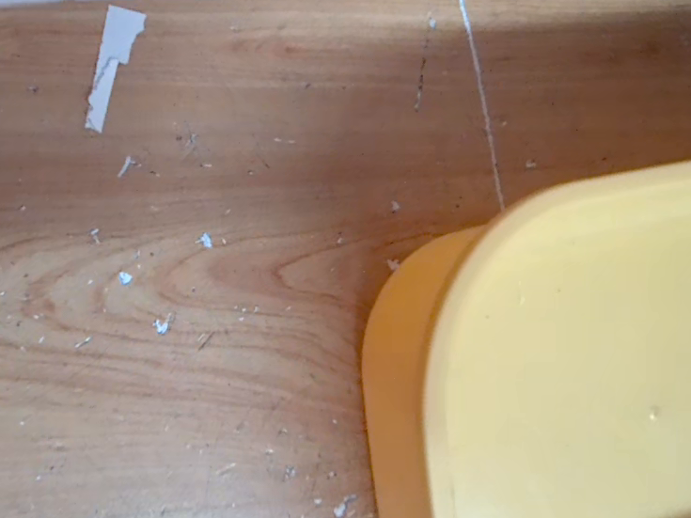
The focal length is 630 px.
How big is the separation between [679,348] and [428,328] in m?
0.148

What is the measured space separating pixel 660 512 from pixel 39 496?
215mm

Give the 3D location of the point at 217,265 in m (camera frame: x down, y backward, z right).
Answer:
(0.002, -0.194, -0.041)

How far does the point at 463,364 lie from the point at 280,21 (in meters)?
0.122

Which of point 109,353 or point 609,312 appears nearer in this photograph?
point 109,353

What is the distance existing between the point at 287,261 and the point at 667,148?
0.153 meters

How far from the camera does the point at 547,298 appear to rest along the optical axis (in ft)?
0.773

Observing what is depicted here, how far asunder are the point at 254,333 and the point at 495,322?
8.3 centimetres

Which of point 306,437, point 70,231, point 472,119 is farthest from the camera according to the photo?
point 472,119

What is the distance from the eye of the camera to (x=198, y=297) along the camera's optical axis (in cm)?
19.2

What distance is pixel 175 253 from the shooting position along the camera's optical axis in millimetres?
189

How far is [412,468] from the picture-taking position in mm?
161

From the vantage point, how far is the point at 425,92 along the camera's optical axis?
8.67 inches

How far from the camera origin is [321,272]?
20.7 cm

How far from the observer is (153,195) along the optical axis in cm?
18.6

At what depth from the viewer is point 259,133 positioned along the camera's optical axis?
0.652 ft

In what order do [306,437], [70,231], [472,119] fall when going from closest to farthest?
[70,231]
[306,437]
[472,119]

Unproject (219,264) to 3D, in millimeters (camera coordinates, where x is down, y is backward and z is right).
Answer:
(1, -194, -40)

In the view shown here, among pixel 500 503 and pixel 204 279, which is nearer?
pixel 204 279

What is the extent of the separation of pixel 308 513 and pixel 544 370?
3.68 inches

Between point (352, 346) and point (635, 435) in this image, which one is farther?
point (635, 435)

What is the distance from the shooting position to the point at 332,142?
208 mm

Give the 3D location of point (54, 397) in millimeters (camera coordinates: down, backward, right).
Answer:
(38, -175, -86)
